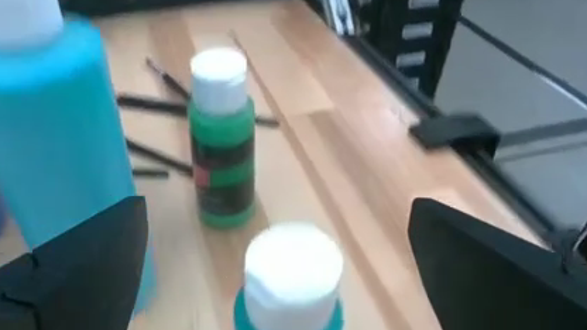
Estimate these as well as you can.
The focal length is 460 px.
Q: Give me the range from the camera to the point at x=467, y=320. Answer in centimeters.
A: Close to 9.0 centimeters.
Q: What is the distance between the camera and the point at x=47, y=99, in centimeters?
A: The camera is 13.1 centimeters from the point at x=47, y=99.
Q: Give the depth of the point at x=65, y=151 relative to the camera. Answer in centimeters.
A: Around 14.5 centimeters.
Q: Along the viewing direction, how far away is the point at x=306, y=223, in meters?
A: Depth: 0.270 meters.
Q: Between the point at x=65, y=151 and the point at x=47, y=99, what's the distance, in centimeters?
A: 2.1 centimeters
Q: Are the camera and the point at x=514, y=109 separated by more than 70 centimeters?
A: Yep
